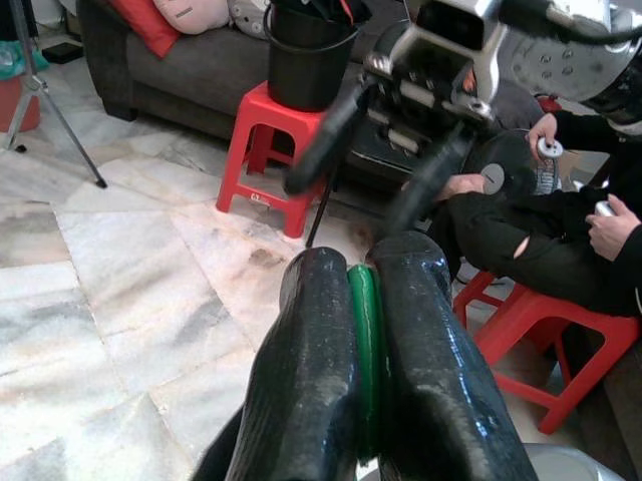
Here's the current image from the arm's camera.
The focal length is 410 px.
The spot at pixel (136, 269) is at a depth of 1200 mm.
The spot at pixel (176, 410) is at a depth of 919 mm.
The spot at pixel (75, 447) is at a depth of 826 mm.
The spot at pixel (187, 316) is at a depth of 1119 mm.
